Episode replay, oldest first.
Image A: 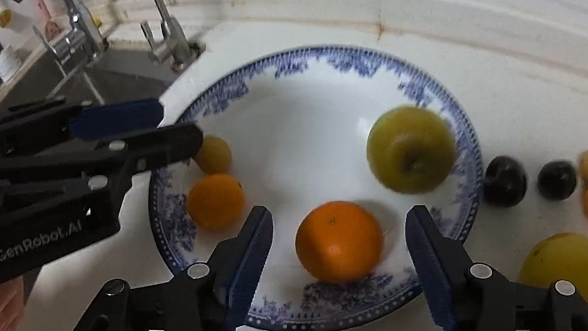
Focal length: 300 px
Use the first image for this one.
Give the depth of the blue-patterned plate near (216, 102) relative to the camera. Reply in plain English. The distance between the lens and the blue-patterned plate near (216, 102) is 23 centimetres.
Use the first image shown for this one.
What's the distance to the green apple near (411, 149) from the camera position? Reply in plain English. In camera coordinates, the green apple near (411, 149) has a depth of 15 centimetres.
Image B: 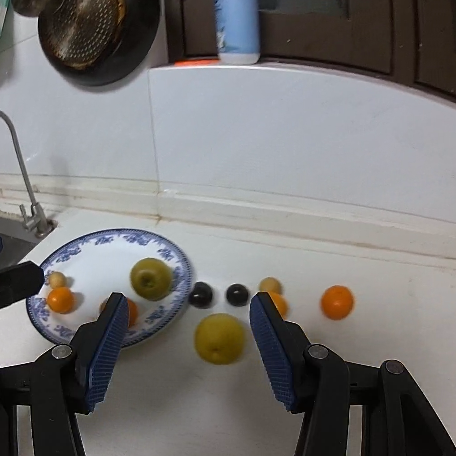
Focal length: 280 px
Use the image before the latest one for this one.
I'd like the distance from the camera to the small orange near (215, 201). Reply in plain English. The distance from the camera to the small orange near (215, 201) comes out to 16 centimetres.
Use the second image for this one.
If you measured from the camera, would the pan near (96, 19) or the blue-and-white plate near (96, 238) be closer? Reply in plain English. Of the blue-and-white plate near (96, 238) and the pan near (96, 19), the one nearer the lens is the pan.
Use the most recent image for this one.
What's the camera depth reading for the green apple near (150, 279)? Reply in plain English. Measured from the camera, the green apple near (150, 279) is 30 centimetres away.
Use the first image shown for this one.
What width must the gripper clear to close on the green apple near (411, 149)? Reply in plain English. The estimated width of the green apple near (411, 149) is 5 centimetres.
